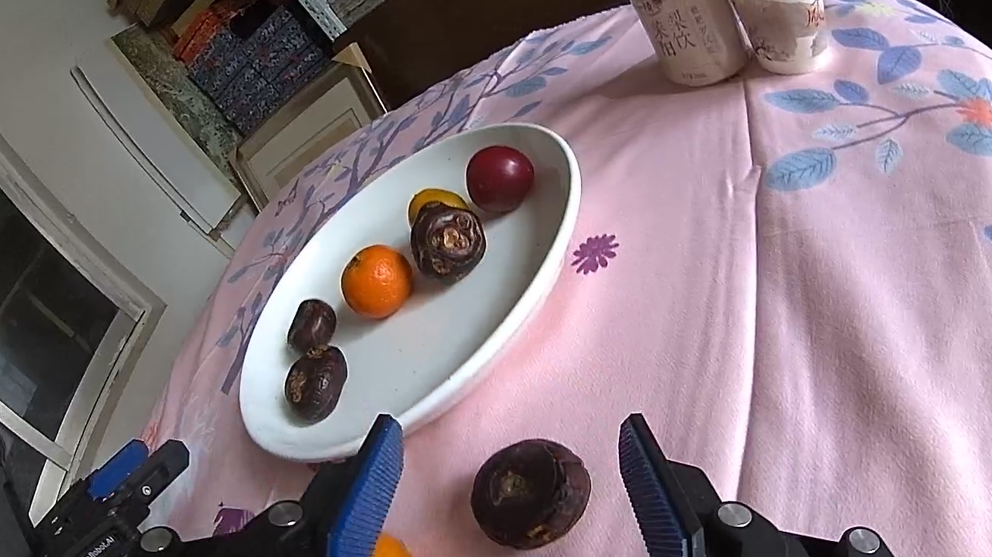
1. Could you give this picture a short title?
Robot gripper over a fruit table
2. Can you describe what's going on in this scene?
A gripper with blue-padded fingers is held over a table covered with a pink floral cloth. A white oval dish holds several fruits, and another dark fruit sits on the cloth between the fingers. Two pale drink containers stand at the far side of the table.
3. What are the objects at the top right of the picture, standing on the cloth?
Two pale drink containers with printed writing
4. Give your best guess for how wide the mandarin at pixel x=377, y=281 is.
1.7 inches
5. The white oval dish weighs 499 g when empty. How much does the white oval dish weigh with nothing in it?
499 g
6. Quick one: depth of the drink can at pixel x=683, y=17?
9.3 inches
